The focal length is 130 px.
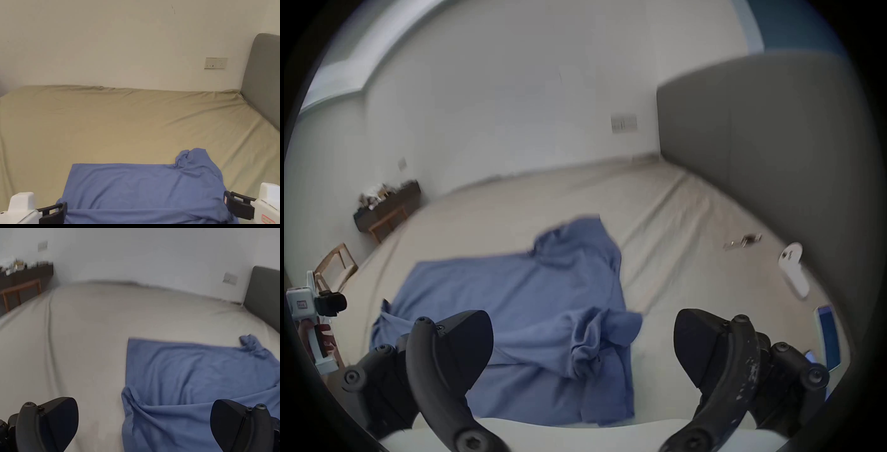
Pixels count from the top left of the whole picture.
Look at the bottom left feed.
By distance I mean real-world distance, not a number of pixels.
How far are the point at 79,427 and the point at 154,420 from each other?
0.461ft

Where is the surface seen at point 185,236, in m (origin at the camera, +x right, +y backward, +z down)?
(0.418, -0.927, -0.971)

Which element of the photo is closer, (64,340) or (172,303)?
(64,340)

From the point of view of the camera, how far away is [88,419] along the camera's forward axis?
0.208m

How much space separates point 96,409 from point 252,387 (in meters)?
0.416

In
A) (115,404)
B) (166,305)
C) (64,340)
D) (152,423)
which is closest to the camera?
(152,423)

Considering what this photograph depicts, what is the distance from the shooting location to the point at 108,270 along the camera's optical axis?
119.3cm

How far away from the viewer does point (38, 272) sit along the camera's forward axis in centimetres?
98.8

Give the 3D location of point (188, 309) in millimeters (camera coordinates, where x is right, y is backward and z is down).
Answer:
(299, -753, -185)

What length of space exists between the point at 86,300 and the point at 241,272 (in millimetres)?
1529

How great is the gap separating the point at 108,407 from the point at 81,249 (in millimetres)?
1473

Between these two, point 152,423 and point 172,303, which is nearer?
point 152,423

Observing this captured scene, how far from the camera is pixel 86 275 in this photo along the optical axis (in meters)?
1.231

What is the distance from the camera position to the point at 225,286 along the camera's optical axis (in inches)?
44.59

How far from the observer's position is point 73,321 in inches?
20.00

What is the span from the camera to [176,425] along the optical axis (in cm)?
20.5

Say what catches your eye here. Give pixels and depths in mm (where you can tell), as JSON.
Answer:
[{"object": "shirt", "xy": [187, 386], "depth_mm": 288}, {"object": "dark shelf", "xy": [18, 278]}]

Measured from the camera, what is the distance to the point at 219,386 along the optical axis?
286 millimetres
